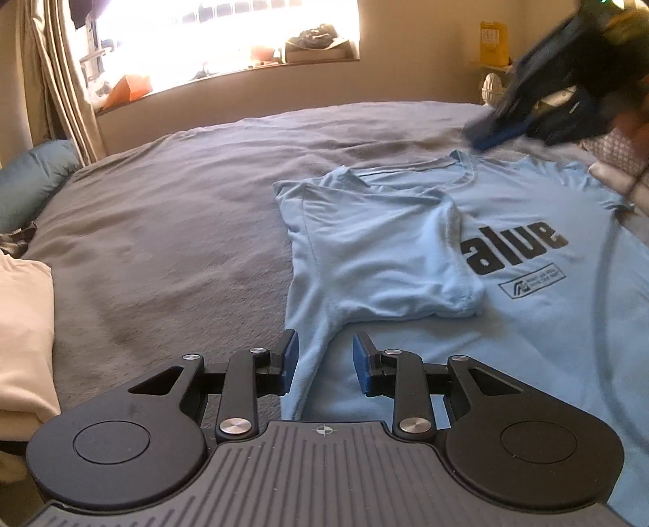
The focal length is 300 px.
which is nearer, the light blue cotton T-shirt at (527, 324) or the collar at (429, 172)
light blue cotton T-shirt

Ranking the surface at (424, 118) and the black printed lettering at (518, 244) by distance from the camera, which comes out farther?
surface at (424, 118)

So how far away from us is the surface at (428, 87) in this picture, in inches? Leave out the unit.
56.0

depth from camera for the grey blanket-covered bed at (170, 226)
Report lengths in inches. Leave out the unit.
13.0

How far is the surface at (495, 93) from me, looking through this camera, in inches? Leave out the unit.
35.2

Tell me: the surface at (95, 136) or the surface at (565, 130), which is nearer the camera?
surface at (565, 130)

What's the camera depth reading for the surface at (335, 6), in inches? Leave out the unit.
52.3

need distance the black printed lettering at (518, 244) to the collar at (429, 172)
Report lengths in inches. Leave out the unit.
7.0

